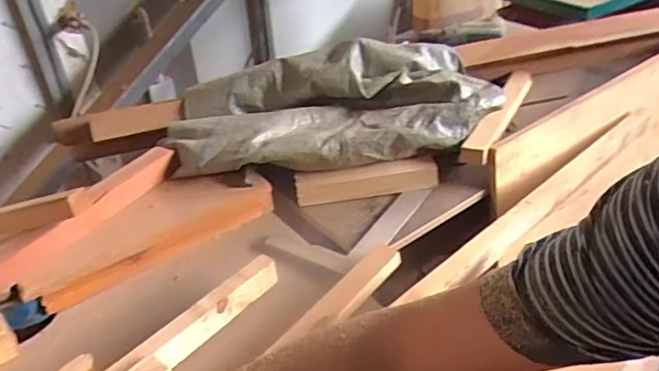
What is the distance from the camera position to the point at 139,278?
2.731 ft

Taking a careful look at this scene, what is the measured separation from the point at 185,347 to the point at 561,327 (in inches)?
20.07

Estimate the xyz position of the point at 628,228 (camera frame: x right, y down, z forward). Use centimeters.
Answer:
(15.6, 2.3, 29.3)

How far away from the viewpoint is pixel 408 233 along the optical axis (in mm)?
894

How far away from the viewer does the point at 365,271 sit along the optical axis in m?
0.790

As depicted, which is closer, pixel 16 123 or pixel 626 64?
pixel 626 64

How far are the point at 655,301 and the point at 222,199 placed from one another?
0.719 metres

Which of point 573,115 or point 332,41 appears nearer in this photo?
point 573,115

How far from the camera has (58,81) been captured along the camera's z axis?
1786 mm

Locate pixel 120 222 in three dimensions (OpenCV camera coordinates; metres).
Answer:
(-0.325, 0.058, 0.850)

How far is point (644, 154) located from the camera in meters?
1.276

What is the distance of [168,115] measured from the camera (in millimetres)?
1097

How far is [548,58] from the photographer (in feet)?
4.217

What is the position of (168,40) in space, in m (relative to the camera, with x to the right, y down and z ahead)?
(-0.492, -0.443, 1.678)

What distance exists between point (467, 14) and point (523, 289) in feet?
4.517

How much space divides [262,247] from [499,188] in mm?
430

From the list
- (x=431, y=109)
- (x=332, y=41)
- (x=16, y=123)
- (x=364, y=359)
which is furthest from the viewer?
(x=332, y=41)

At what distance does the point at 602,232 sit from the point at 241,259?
0.662 metres

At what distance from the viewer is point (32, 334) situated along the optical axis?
0.787 metres

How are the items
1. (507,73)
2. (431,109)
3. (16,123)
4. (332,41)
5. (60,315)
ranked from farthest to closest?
(332,41), (16,123), (507,73), (431,109), (60,315)

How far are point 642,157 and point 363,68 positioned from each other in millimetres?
691

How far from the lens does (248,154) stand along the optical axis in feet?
3.060

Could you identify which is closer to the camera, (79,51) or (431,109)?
(431,109)
